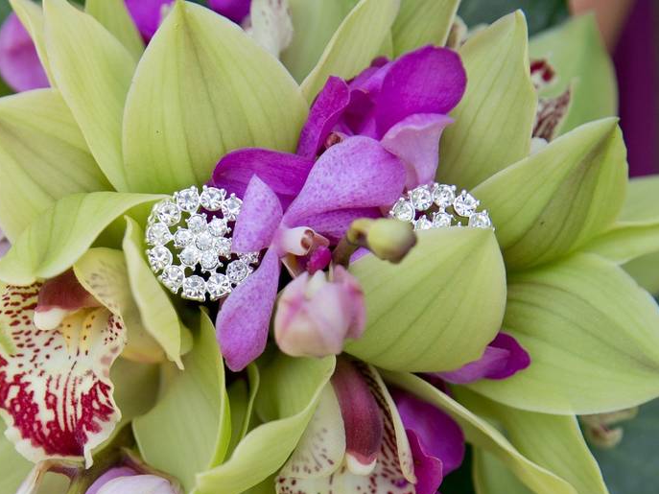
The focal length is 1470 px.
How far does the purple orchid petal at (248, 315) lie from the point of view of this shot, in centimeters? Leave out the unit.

30.1

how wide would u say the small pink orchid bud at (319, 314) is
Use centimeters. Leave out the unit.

1.6

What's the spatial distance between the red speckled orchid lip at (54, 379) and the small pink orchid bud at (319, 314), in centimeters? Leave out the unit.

7.1

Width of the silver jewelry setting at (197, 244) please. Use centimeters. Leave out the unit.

2.4

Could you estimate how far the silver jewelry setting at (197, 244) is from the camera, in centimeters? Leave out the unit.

30.8

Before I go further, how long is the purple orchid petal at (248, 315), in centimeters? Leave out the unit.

2.6

